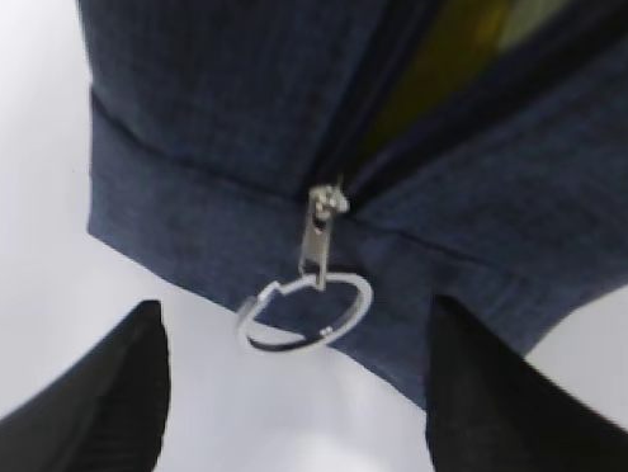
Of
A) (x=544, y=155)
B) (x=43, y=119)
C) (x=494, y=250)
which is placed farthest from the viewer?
(x=43, y=119)

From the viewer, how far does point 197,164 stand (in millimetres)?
110

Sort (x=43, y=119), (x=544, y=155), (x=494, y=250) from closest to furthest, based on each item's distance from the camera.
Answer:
(x=544, y=155) → (x=494, y=250) → (x=43, y=119)

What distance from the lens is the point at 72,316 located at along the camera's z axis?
216 mm

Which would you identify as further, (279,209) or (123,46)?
(279,209)

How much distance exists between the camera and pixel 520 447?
7.7 centimetres

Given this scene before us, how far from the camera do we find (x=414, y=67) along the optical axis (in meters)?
0.088

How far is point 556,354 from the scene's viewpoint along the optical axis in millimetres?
201

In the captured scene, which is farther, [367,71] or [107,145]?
[107,145]

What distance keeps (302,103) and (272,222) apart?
0.033 metres

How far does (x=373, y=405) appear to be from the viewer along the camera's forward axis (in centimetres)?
19.8

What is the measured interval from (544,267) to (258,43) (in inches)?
2.36

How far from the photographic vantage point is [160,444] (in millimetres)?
114

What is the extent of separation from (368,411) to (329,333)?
55 millimetres

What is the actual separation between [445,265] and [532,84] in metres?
0.056

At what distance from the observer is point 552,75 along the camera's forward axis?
0.219ft

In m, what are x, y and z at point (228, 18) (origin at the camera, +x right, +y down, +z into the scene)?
(-0.011, -0.029, 0.082)

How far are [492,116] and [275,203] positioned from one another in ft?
0.161

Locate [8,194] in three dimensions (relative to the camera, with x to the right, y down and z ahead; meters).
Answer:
(-0.118, -0.016, 0.238)

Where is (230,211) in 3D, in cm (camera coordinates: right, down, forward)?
(-1.6, -0.5, 12.1)

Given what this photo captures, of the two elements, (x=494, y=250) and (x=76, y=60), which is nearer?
(x=494, y=250)

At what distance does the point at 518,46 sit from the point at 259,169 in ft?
0.166

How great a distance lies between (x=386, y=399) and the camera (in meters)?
0.199
